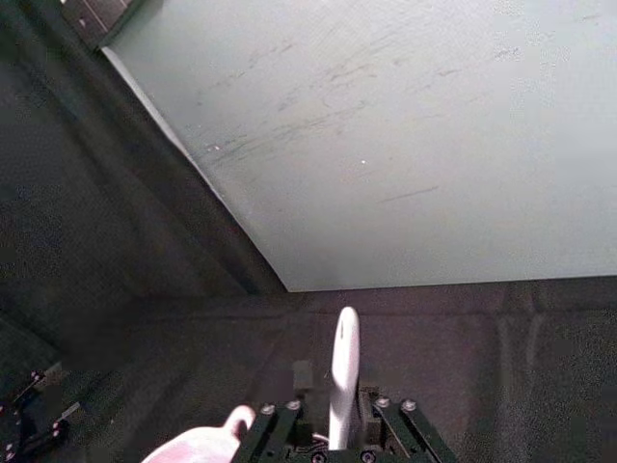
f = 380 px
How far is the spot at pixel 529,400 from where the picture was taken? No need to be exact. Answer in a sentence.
The photo places the spot at pixel 529,400 at a depth of 270mm.
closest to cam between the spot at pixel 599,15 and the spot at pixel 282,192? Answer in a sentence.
From the camera's viewpoint, the closer of the spot at pixel 599,15 and the spot at pixel 282,192 is the spot at pixel 599,15.
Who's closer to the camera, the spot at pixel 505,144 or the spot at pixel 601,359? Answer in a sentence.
Comparing the spot at pixel 505,144 and the spot at pixel 601,359, the smaller distance from the camera belongs to the spot at pixel 601,359.
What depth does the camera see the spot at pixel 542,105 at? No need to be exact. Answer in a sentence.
Along the camera's viewing axis, the spot at pixel 542,105 is 535mm out.
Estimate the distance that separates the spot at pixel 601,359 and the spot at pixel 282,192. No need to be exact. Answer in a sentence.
The estimated distance from the spot at pixel 282,192 to the spot at pixel 601,359 is 688mm.
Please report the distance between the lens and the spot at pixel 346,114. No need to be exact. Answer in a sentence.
The camera is separated from the spot at pixel 346,114 by 677mm.
